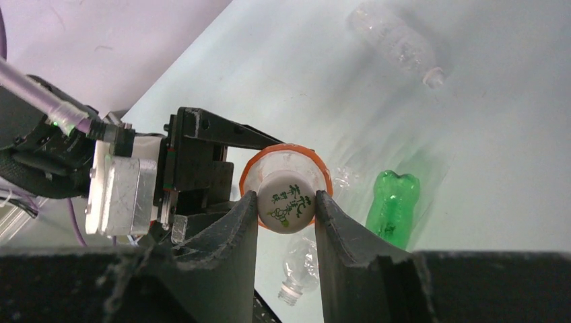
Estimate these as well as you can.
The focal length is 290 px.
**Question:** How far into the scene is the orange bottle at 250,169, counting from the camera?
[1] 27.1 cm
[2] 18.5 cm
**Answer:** [2] 18.5 cm

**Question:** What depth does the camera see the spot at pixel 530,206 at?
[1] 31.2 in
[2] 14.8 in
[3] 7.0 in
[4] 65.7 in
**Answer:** [2] 14.8 in

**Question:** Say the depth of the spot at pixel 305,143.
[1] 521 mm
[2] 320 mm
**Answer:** [1] 521 mm

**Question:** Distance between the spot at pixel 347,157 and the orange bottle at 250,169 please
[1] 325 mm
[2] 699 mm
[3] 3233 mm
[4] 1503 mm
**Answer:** [1] 325 mm

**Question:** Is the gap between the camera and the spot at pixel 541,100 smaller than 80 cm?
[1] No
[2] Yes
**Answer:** [2] Yes

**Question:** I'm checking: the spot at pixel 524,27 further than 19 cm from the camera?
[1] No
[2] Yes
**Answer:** [2] Yes

